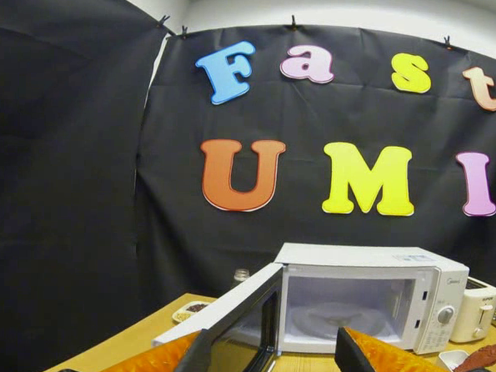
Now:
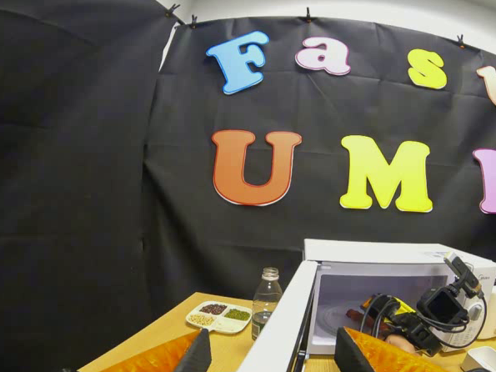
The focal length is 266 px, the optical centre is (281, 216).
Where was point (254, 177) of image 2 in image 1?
[241, 184]
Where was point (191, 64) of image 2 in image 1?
[181, 75]
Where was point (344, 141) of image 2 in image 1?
[327, 148]
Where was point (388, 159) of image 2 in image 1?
[369, 165]
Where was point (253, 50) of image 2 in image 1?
[240, 60]
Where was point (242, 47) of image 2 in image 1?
[230, 58]
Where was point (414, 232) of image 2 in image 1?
[395, 235]
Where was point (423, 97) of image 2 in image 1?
[406, 101]
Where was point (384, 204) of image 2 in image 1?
[366, 209]
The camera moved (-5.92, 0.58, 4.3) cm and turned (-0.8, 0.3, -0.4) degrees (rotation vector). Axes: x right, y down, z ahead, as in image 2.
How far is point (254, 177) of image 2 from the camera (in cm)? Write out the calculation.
In image 1: (241, 184)
Lens distortion: too large to triangulate
Depth by eye ≈ 89.3 cm
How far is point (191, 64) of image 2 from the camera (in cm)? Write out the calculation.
In image 1: (181, 75)
Lens distortion: too large to triangulate
Depth by eye ≈ 90.5 cm
